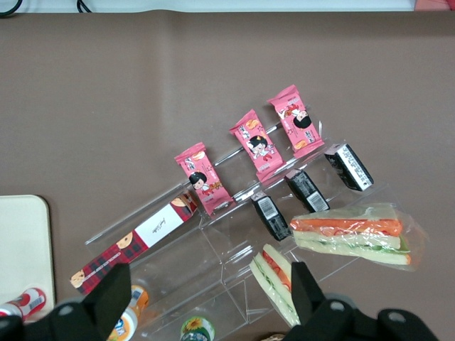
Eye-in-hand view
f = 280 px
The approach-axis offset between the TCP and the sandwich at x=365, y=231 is 16.9 cm.
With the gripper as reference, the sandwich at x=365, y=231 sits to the right.
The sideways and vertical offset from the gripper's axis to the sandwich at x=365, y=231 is 17.1 cm right and 4.1 cm down.
